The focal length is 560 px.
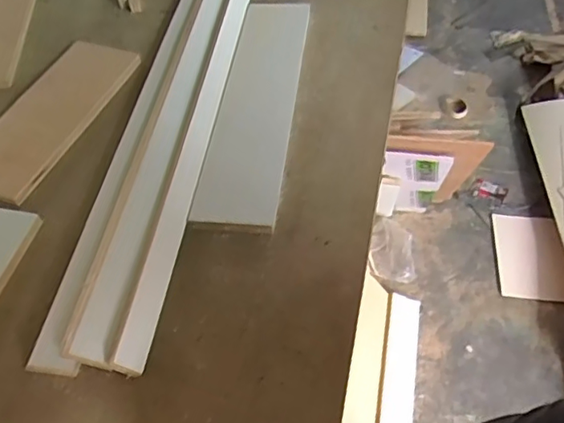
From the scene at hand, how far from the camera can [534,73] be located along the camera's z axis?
1990mm

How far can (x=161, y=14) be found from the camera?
1049 mm

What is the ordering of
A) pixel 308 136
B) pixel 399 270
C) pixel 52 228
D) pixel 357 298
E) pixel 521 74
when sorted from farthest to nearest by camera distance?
pixel 521 74
pixel 399 270
pixel 308 136
pixel 52 228
pixel 357 298

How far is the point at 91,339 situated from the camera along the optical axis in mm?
584

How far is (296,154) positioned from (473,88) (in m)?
1.409

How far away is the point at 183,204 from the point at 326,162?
0.209 metres

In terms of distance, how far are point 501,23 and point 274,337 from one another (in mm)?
2135

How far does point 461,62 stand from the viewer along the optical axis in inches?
82.13

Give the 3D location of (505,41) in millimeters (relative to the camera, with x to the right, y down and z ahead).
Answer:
(865, -658, 2190)

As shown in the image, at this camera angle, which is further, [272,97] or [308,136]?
[272,97]

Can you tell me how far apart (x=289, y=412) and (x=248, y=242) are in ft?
0.714

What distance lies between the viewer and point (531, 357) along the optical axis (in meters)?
1.408

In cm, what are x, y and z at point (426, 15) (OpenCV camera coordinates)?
(60.6, -82.2, 236.8)

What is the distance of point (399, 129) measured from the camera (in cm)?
151.1

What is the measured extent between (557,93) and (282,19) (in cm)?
128.4

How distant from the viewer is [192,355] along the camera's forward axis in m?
0.604

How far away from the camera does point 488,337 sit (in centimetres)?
144.8

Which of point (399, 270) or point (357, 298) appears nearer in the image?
point (357, 298)

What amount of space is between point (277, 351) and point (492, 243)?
119.3cm

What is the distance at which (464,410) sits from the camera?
53.89 inches

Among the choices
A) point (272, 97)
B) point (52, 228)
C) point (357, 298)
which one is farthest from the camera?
point (272, 97)

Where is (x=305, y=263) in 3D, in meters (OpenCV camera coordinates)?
(0.027, 0.061, 0.656)

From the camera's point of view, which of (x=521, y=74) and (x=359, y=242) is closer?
(x=359, y=242)
